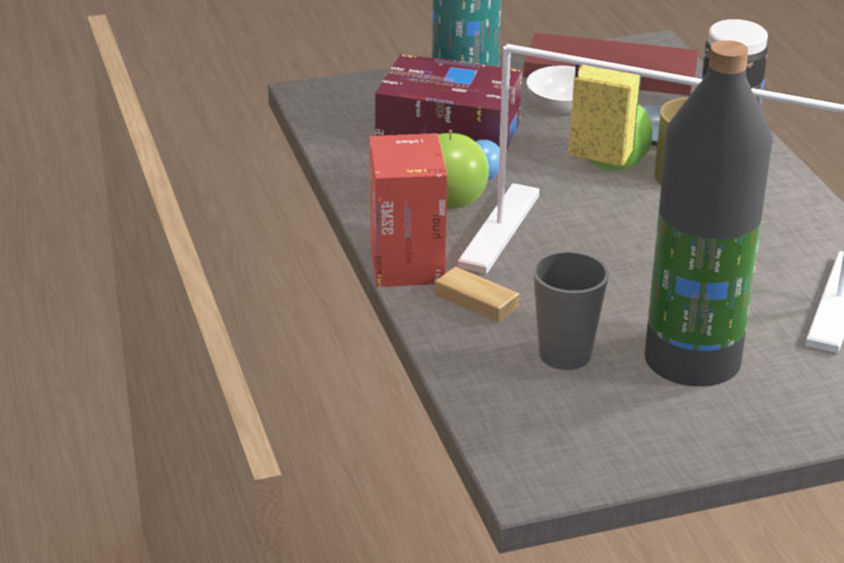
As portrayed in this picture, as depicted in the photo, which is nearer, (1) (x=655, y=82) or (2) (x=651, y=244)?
(2) (x=651, y=244)

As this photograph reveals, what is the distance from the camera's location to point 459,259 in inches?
66.49

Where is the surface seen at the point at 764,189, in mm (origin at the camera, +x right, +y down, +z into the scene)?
(288, -77, 1455)

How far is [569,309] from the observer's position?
4.960 ft

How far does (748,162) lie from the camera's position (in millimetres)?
1417

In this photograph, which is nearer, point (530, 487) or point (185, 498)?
point (530, 487)

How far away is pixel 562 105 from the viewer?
1.93 meters

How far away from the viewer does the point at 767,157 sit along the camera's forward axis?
143.5cm

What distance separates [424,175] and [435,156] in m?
0.04

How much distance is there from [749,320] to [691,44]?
6.706 ft

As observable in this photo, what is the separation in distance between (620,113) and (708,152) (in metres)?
0.23

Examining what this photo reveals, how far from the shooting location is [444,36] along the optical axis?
75.35 inches

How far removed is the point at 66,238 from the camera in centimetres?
293.7

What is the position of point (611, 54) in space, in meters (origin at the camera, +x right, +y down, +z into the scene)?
(0.224, -0.267, 2.042)

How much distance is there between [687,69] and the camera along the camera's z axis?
6.600ft

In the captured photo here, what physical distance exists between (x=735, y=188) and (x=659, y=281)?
0.12 meters

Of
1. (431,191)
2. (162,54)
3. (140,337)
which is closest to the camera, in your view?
(431,191)
